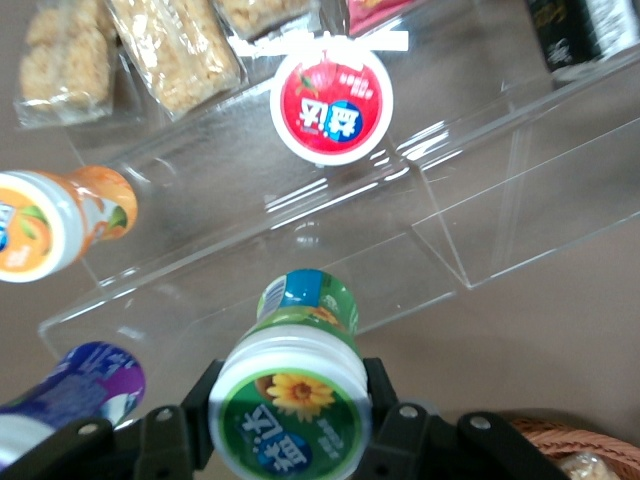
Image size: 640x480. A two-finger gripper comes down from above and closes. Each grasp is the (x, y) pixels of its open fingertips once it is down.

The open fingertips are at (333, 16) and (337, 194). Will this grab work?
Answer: Yes

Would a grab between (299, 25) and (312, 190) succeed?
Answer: Yes

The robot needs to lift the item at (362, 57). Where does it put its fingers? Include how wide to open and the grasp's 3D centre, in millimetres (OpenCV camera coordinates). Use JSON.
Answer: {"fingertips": [[257, 104], [405, 115]], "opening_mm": 76, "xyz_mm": [4, -67, 198]}

